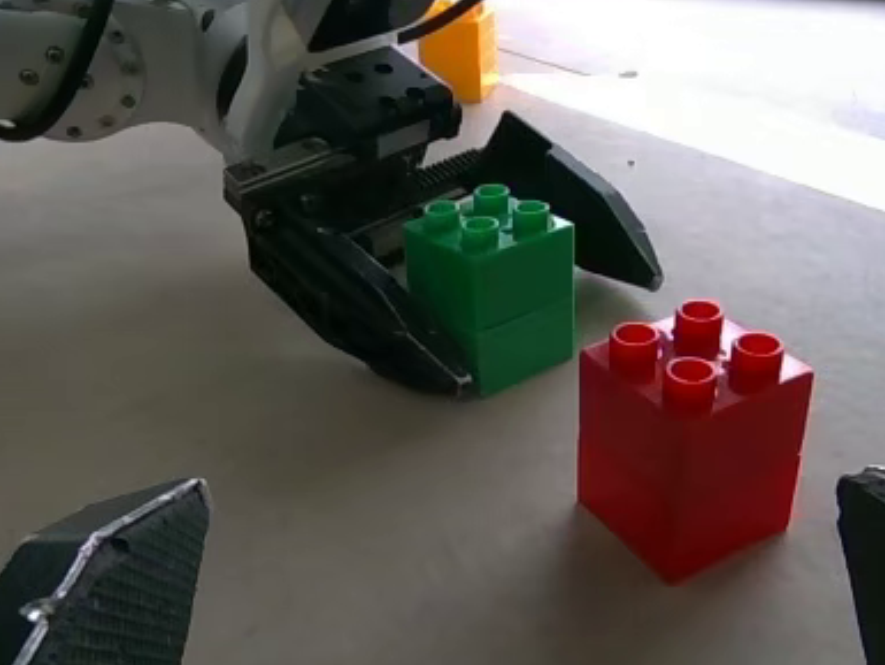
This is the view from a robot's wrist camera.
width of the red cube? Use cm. 4.2 centimetres
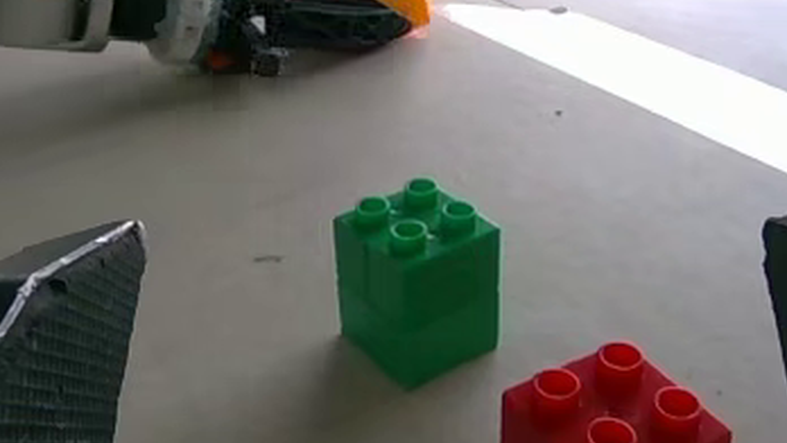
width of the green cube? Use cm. 4.3 centimetres
